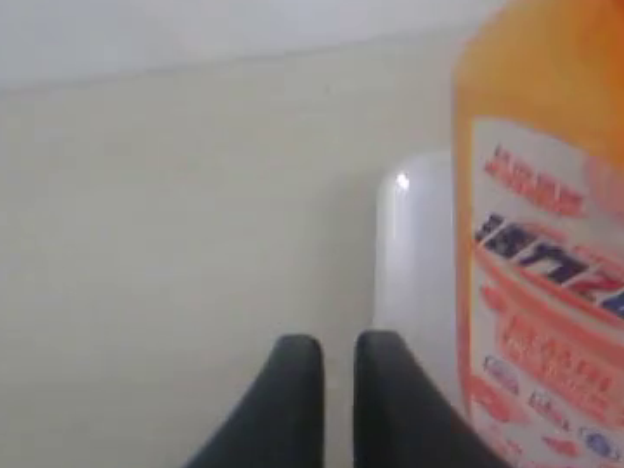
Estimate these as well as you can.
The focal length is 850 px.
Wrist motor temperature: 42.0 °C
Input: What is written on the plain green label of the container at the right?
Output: The label isn't plain green; it's pale with red and dark print.
Input: Looking at this photo, what's the depth of point <146, 415>? Round it.
Output: Approx. 37 cm.
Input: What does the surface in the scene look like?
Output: It is a plain, pale beige or off-white surface.
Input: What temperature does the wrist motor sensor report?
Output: 42.0 °C
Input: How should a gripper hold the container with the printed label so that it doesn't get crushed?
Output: Gently but firmly, by its sides
